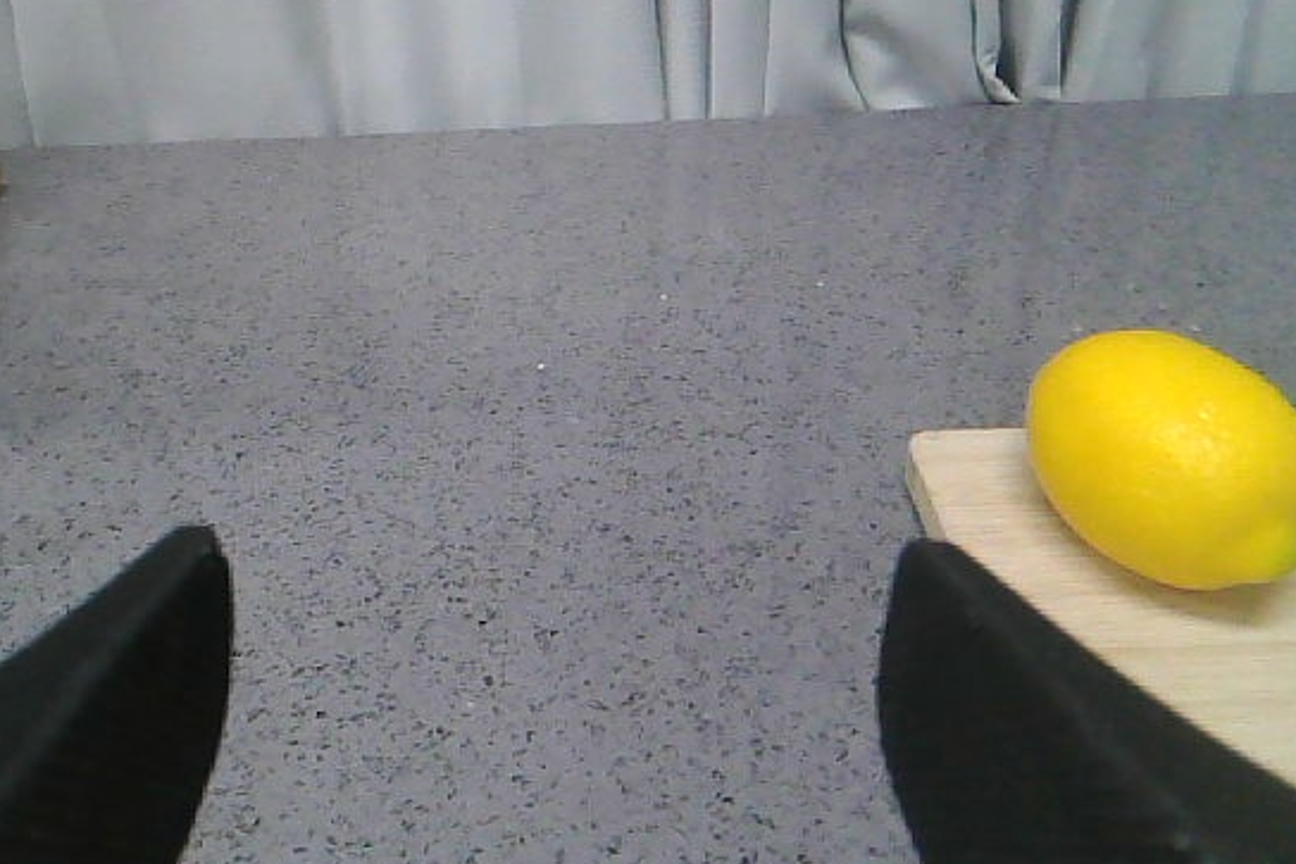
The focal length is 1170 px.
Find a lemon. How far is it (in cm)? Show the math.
Position in the image: (1170, 453)
Endpoints: (1115, 561), (1231, 358)
Size in the image = sqrt((1231 - 1115)**2 + (561 - 358)**2) = 234 px
Real size ~ 6.5 cm
Distance from the camera = focal length * real size / size in the image = 1170 * 6.5 / 234 = 32.5 cm
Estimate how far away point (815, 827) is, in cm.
30.1
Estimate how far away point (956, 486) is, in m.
0.382
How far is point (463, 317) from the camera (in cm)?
52.2
